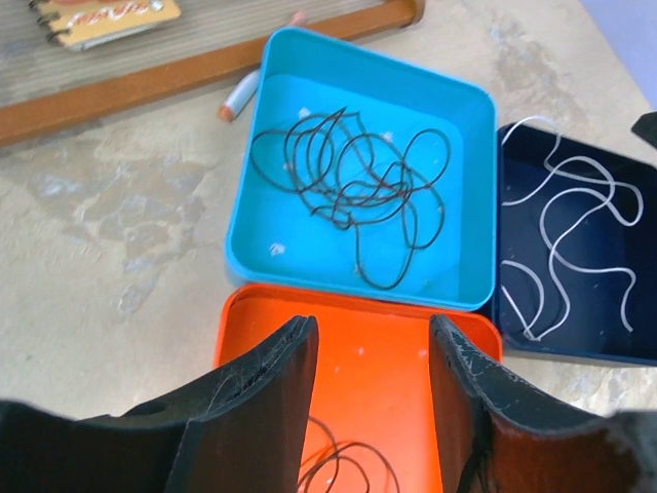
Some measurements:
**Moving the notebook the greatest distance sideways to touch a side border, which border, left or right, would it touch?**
right

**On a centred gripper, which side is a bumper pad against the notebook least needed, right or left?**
right

